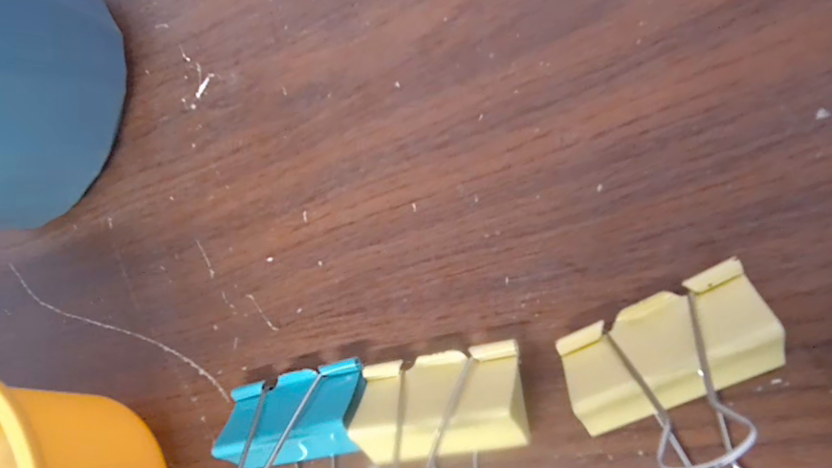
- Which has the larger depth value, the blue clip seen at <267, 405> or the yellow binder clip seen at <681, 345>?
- The blue clip.
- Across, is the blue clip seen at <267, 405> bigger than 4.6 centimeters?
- No.
